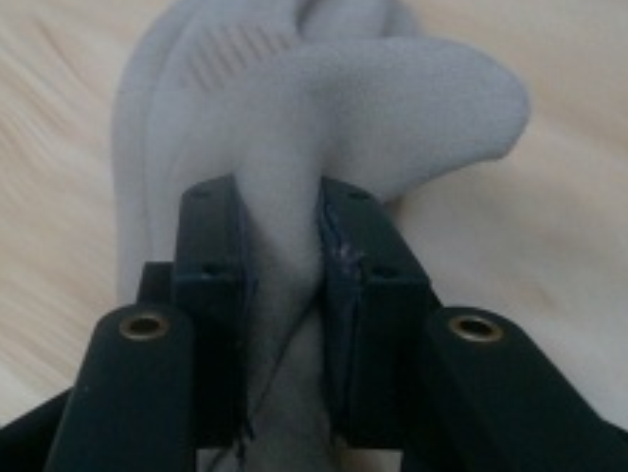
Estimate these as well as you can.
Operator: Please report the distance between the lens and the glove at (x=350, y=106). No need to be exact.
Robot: 11cm.
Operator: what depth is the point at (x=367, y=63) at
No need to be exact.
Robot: 12cm.
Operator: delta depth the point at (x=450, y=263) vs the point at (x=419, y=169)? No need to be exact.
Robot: 6cm.
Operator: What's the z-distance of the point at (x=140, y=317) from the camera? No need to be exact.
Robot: 7cm.
